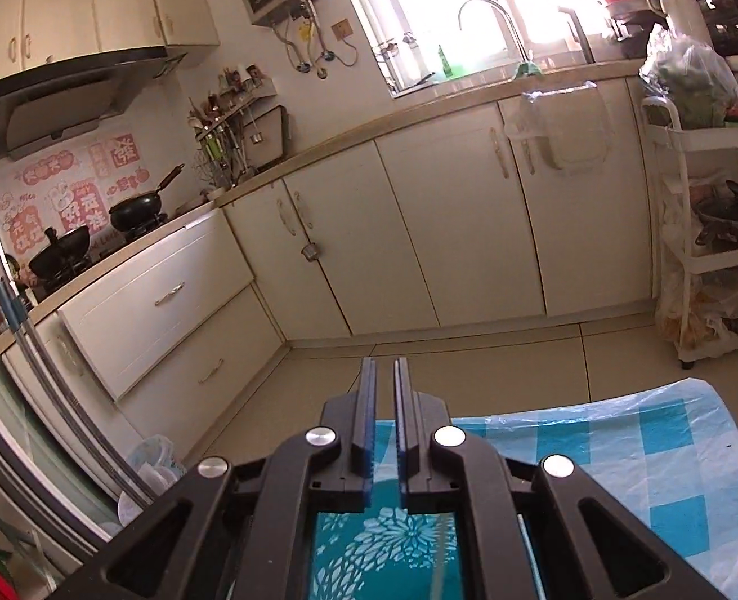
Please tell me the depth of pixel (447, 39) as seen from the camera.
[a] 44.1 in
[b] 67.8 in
a
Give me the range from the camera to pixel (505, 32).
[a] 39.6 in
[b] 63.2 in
a
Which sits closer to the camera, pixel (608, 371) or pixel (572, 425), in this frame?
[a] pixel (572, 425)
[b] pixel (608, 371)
a
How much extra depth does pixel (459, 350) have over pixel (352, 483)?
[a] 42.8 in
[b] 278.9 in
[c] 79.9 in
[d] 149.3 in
a
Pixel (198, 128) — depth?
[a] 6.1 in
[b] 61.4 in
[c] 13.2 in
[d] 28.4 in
b
